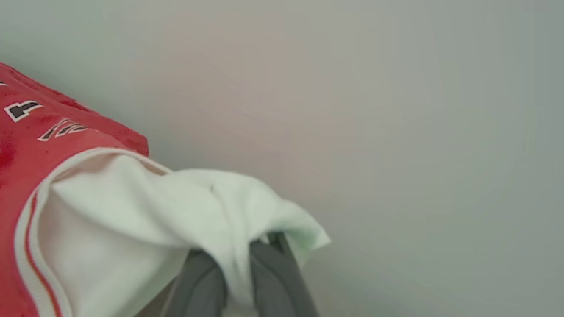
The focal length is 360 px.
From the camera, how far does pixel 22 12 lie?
56.9 centimetres

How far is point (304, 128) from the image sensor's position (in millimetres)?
449

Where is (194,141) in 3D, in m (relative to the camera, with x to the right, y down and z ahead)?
(-0.129, -0.025, 0.519)

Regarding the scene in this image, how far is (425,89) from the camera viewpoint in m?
0.386

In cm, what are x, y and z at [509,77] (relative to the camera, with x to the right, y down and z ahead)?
(20.8, -7.4, 35.7)

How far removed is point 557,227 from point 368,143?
0.203 metres

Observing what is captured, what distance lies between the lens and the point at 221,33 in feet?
1.467

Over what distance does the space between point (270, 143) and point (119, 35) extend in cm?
27.5

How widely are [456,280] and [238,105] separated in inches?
13.45

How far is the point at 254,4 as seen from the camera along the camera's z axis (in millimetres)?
420

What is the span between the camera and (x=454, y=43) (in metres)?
0.364

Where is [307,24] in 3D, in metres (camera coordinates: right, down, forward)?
(0.026, -0.146, 0.407)

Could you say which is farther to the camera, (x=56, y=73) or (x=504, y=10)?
(x=56, y=73)

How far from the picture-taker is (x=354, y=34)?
39.2 cm

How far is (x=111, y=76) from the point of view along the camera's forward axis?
1.766 ft

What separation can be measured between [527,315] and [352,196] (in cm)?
23.6

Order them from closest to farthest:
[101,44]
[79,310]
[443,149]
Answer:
[79,310]
[443,149]
[101,44]

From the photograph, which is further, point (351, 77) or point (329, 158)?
point (329, 158)

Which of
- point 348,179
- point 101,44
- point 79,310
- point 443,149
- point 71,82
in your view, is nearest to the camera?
point 79,310

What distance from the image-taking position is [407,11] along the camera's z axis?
1.209ft

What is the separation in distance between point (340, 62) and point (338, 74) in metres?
0.013

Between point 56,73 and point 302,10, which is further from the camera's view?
point 56,73

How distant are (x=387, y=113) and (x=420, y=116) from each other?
0.032 meters
